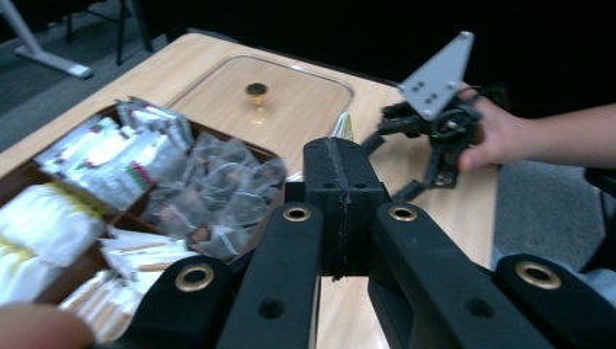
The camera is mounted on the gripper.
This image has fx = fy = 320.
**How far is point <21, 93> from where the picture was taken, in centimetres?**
Estimated at 160.6 cm.

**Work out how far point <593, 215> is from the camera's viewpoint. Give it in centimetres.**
That's 118.0 cm.

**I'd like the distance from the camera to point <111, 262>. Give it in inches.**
Estimated at 11.0 in.

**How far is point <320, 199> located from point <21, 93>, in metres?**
Estimated: 2.159 m.

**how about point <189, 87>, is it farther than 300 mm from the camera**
Yes.

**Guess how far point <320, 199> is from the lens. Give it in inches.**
About 3.5 in.

